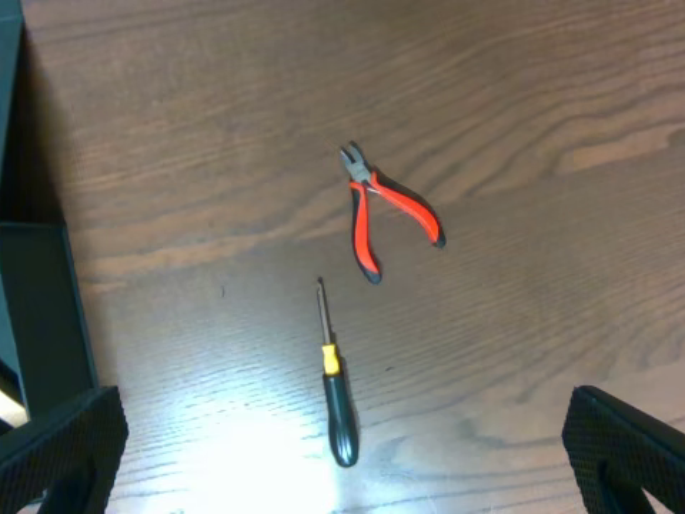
Straight-line distance, pixel (16, 459) to the screwdriver at (334, 389): 32 centimeters.
Straight-line distance, pixel (244, 339) to pixel (373, 254): 12 centimeters.
Straight-line distance, pixel (120, 441) to pixel (505, 230): 35 centimeters.
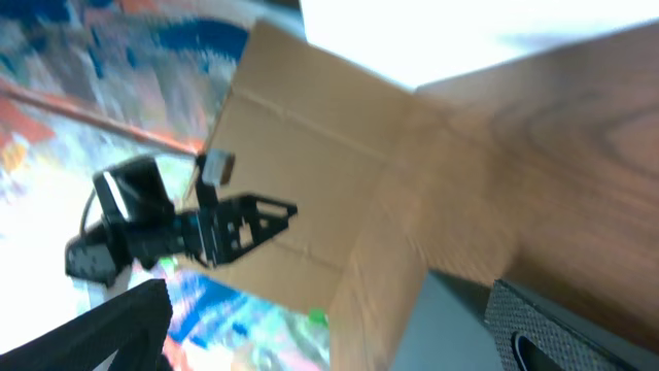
Straight-line distance, pixel (41, 163) to the brown cardboard box at (310, 175): 87 centimeters.
Straight-line distance, pixel (202, 341) to pixel (421, 104): 108 centimeters.
Straight-line distance, pixel (450, 145) to pixel (577, 282): 38 centimeters.
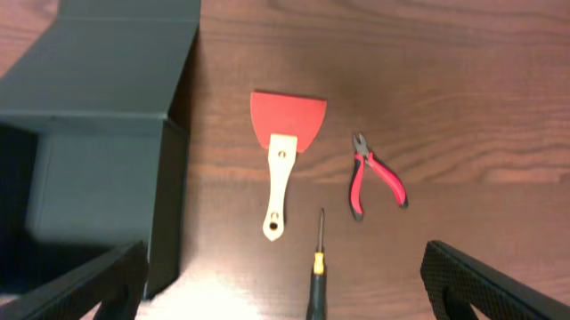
Straight-line distance, the red-bladed scraper at (285, 169) to the black screwdriver at (317, 266): 12 centimeters.
Straight-line distance, the red pliers at (386, 177) to pixel (354, 108): 10 centimeters.
Straight-line distance, pixel (349, 155) to pixel (334, 120): 5 centimeters.
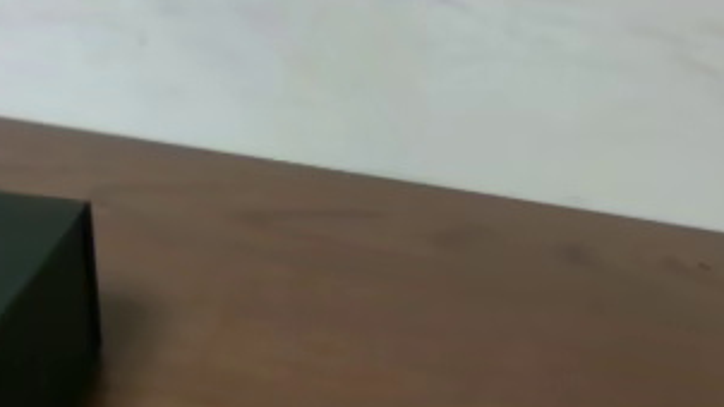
Straight-line distance, pixel (121, 1) to the white wall at (622, 20): 36 centimeters.
Straight-line distance, pixel (37, 216) to pixel (583, 216): 41 centimeters.
Straight-line distance, pixel (626, 398) to pixel (89, 163): 41 centimeters.
